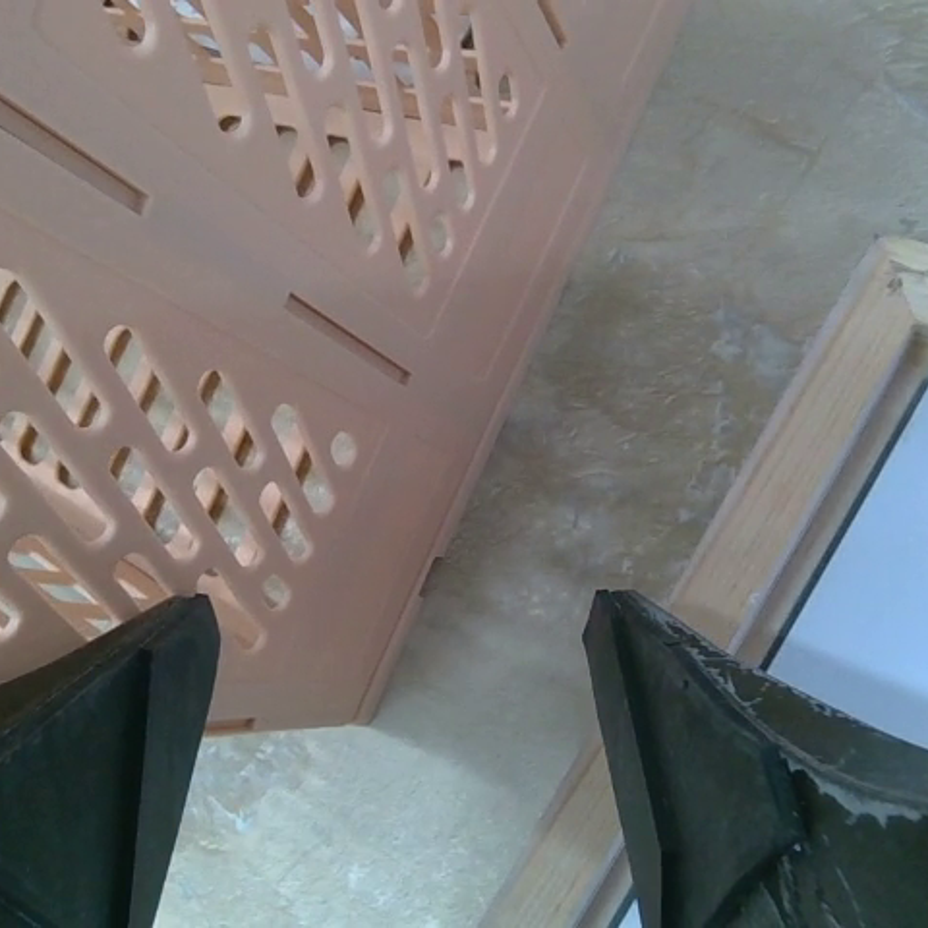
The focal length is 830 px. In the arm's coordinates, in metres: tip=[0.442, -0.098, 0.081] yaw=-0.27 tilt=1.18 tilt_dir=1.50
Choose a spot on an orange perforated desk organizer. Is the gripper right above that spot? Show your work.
Orange perforated desk organizer: at (101, 290)
Going straight down, the gripper lands at: (522, 643)
Error right in the picture ~ -0.017 m
Error up in the picture ~ 0.039 m
Picture right, in the arm's axes = (cos(yaw), sin(yaw)) = (cos(-0.27), sin(-0.27)) = (0.964, -0.267)
Picture up, in the arm's axes = (-sin(yaw), cos(yaw)) = (0.267, 0.964)
Move = error right * picture right + error up * picture up = -0.017 * (0.964, -0.267) + 0.039 * (0.267, 0.964) = (-0.006, 0.042) m
Goal = tip + move = (0.442, -0.098) + (-0.006, 0.042) = (0.436, -0.056) m
Distance to move = sqrt((-0.006)**2 + 0.042**2) = 0.042 m
Lined up (within 0.02 m)? 0.042 >= 0.02, so no
